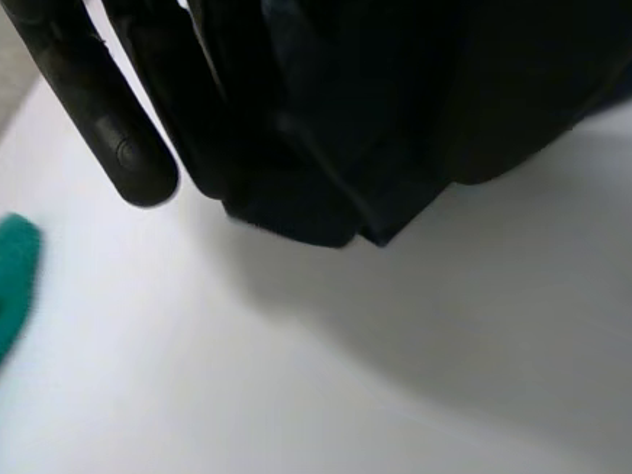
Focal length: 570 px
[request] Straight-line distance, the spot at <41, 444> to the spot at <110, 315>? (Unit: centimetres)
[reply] Roughly 5.3 centimetres.
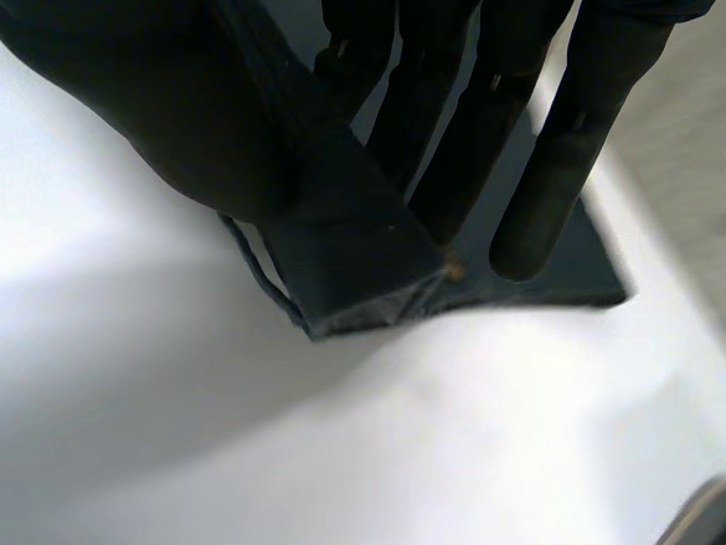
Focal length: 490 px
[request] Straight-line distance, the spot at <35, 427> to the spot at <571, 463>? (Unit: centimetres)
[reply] Roughly 25.8 centimetres.
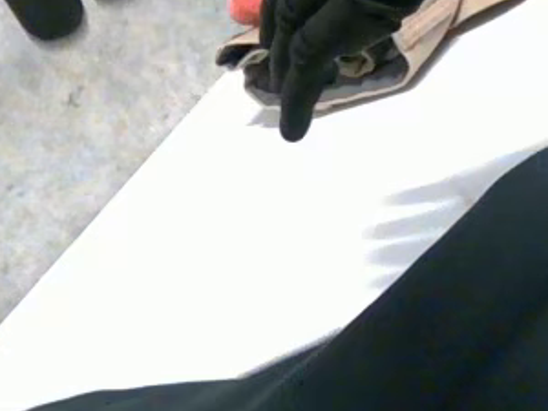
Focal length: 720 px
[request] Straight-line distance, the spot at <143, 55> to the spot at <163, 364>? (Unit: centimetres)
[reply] Roughly 51.6 centimetres.
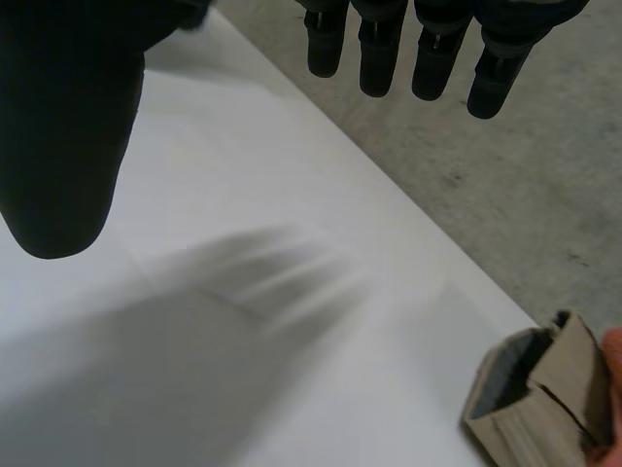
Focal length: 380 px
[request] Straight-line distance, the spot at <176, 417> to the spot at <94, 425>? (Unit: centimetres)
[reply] Roughly 2.9 centimetres.
